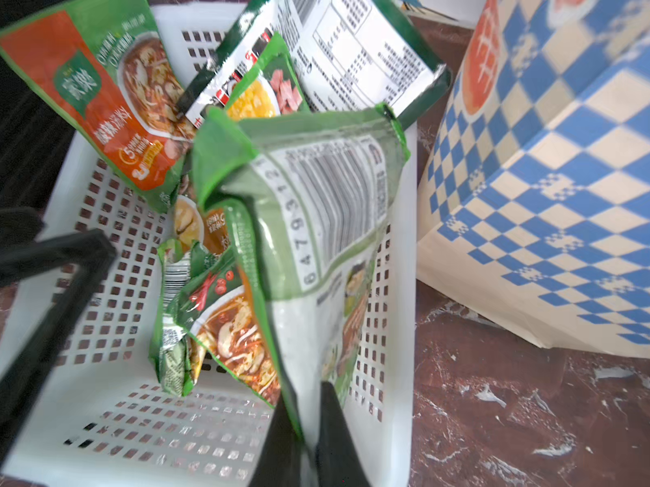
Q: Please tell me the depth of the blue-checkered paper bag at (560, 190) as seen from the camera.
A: 4.6 inches
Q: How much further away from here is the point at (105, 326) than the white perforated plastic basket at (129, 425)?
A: 1.4 inches
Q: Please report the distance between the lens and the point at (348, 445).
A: 2.7 inches
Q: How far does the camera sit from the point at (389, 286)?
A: 7.5 inches
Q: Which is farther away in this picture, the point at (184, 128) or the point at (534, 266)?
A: the point at (184, 128)
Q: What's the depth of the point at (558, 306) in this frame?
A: 7.1 inches
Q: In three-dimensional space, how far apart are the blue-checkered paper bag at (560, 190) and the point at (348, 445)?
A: 4.8 inches
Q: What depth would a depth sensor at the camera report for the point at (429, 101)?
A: 7.7 inches
